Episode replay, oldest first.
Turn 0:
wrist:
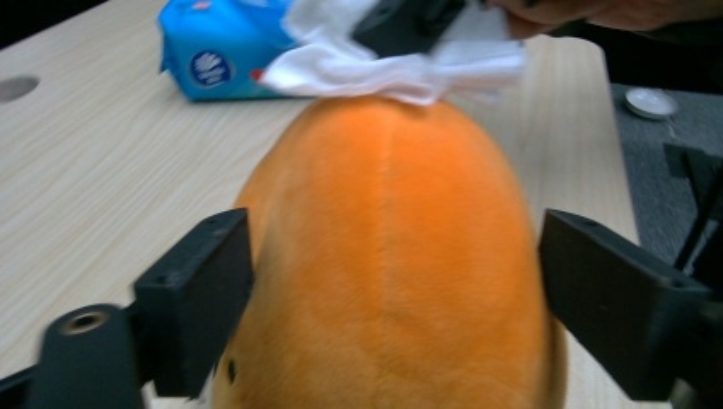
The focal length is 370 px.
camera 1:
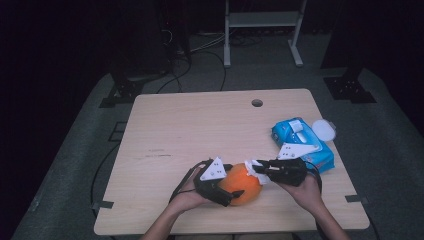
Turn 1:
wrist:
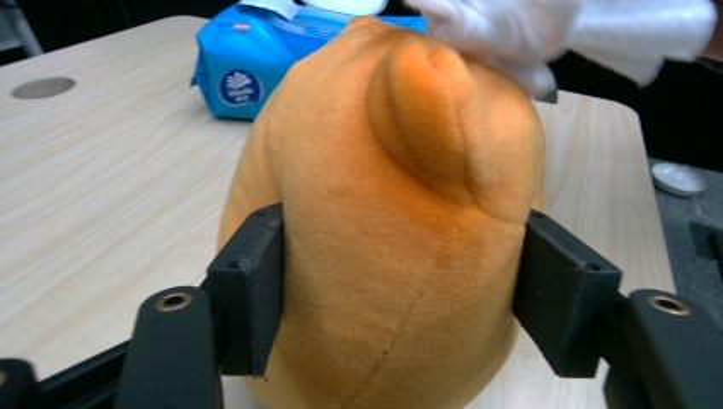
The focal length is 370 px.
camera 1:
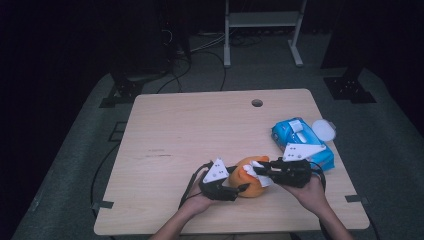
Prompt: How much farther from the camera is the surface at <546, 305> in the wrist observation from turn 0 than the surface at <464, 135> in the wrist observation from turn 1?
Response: 2.2 centimeters

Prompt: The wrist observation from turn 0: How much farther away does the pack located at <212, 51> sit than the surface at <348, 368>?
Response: 20.6 centimeters

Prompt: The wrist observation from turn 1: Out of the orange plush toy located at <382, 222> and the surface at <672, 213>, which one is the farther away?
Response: the surface at <672, 213>

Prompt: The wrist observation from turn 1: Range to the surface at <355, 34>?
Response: 9.0 centimeters

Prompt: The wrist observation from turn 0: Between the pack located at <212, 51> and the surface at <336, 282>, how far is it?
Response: 26.2 centimeters

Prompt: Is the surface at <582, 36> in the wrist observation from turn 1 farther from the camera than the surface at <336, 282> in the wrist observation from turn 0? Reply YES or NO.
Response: YES

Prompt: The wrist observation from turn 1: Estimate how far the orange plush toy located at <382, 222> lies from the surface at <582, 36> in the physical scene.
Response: 7.4 centimeters

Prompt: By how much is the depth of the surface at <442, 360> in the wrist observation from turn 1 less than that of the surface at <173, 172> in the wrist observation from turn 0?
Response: 17.5 centimeters

